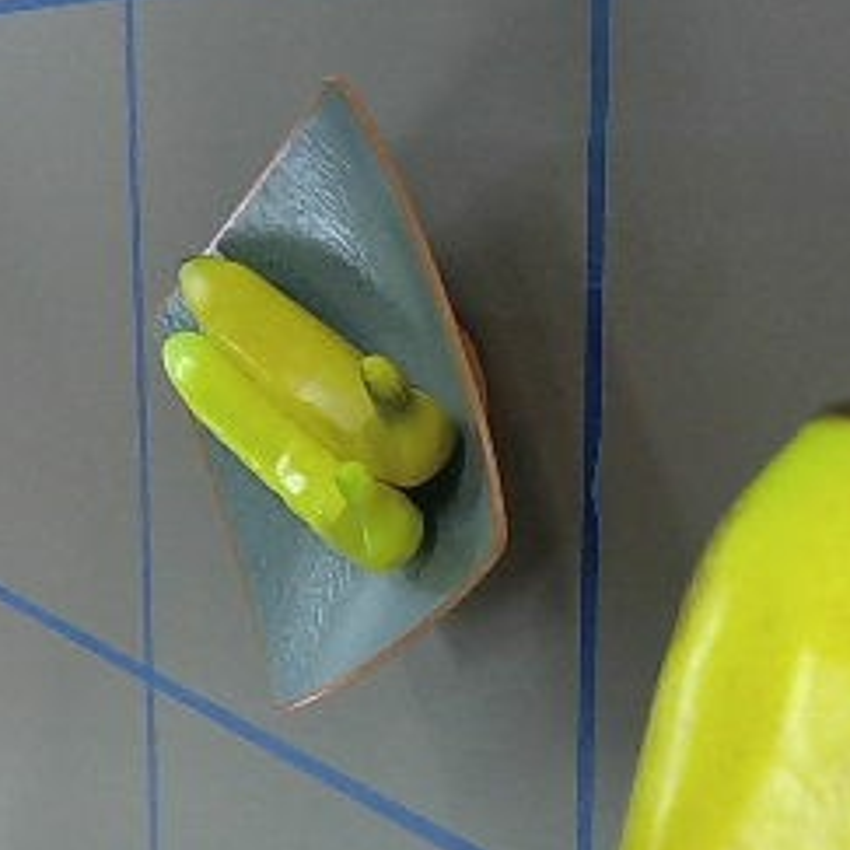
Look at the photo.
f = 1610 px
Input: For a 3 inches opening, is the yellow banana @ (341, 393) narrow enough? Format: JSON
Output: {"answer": true}
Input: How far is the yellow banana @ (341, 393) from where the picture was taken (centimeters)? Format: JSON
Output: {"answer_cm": 64.7}
